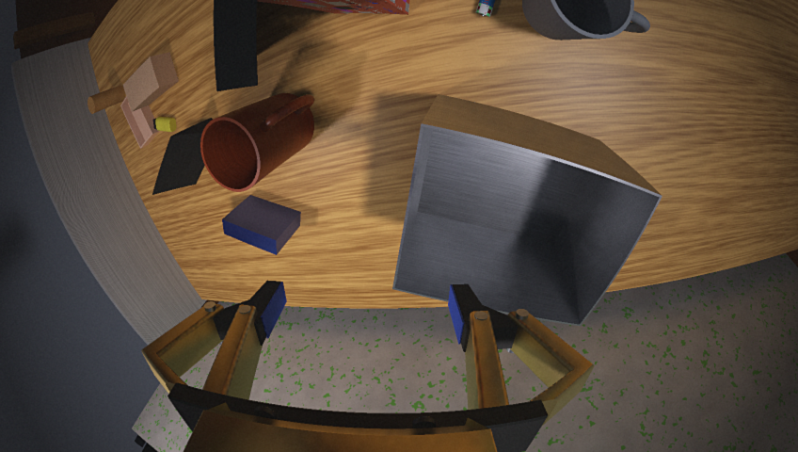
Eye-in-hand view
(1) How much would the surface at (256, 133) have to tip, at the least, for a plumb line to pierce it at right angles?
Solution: ~88°
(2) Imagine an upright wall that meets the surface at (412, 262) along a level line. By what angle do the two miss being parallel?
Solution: ~0°
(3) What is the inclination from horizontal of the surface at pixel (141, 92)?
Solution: ~1°
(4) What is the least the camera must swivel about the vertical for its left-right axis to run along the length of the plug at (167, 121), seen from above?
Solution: ~9°
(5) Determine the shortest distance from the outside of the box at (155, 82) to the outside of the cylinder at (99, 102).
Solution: ~2.6in
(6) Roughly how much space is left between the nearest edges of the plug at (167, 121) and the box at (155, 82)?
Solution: ~1.1in
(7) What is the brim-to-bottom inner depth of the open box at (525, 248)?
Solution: ~5.2in
